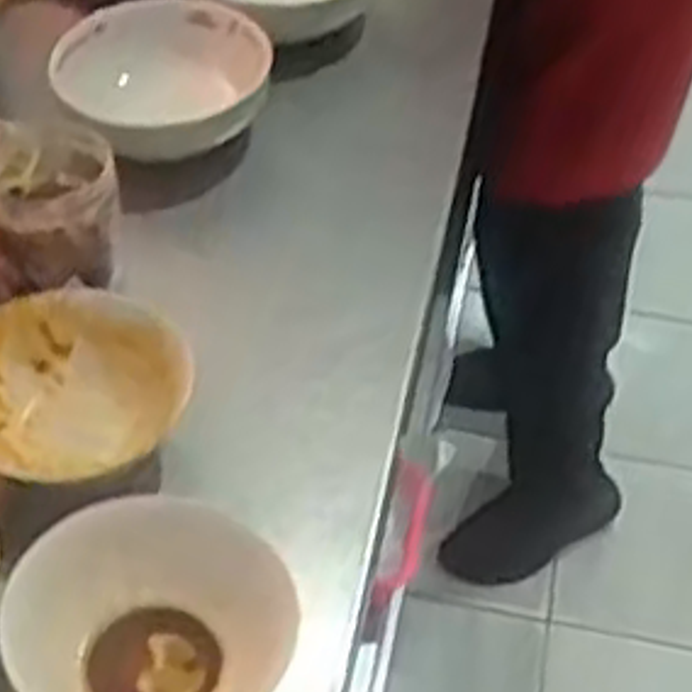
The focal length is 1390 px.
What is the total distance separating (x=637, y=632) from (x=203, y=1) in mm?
1078

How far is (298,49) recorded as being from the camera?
1163 millimetres

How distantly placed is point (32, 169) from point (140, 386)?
0.23 m

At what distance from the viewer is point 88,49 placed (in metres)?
1.11

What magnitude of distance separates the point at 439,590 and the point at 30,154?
1.04 meters

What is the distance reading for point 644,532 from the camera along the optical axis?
196.8 centimetres

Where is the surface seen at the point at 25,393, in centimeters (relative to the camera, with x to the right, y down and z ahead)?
(-21.1, 3.1, 90.1)

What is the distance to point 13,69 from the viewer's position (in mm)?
1306

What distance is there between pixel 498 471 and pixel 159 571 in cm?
128.4

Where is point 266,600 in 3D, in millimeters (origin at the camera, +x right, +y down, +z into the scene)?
(-45, 145, 788)

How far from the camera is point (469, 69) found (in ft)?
4.55

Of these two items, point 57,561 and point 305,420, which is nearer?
point 57,561

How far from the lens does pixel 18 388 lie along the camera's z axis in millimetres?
900

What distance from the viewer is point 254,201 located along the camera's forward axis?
121.5 centimetres

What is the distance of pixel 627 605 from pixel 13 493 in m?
1.23

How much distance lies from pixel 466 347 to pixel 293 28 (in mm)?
897

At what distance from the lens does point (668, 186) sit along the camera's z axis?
2.41 m

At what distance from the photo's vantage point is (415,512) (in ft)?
3.99

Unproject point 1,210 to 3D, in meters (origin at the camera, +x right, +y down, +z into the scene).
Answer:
(-0.225, -0.089, 0.896)
